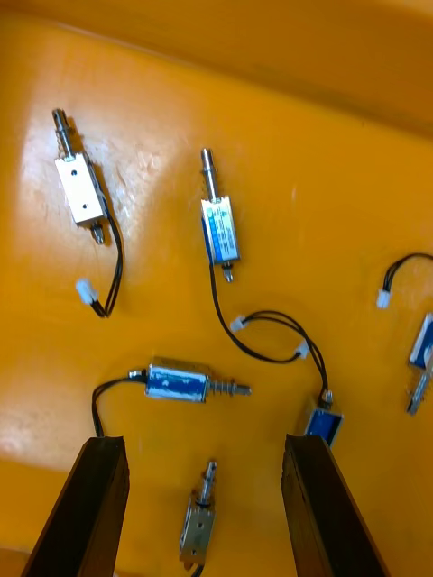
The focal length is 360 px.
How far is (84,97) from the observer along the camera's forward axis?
16.7 cm

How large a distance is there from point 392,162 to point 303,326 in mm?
94

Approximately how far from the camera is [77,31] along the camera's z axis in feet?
0.536

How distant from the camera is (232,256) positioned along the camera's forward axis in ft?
0.539

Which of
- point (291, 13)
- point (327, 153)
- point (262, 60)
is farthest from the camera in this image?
point (327, 153)

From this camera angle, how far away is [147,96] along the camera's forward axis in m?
0.168

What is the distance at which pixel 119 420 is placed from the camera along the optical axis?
186mm

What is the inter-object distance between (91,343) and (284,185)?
0.126 m

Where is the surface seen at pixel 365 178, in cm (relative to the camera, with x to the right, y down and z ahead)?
(7.9, -5.1, 17.7)

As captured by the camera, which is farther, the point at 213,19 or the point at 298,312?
the point at 298,312

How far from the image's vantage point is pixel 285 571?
0.657ft

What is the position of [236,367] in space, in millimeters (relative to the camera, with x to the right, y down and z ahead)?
(15, 46, 185)

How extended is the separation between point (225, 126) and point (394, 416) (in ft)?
0.582

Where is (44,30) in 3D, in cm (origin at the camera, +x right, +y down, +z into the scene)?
(-7.6, -11.6, 16.3)

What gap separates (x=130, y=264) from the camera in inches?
6.95

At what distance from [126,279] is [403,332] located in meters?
0.147

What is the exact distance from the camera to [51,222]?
6.79 inches

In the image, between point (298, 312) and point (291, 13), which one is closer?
point (291, 13)

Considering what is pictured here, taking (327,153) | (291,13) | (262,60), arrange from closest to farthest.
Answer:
(291,13) → (262,60) → (327,153)

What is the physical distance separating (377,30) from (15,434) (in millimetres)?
240

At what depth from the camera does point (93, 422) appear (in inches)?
7.28

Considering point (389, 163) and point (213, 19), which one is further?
point (389, 163)

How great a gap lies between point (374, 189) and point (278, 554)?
20.8cm
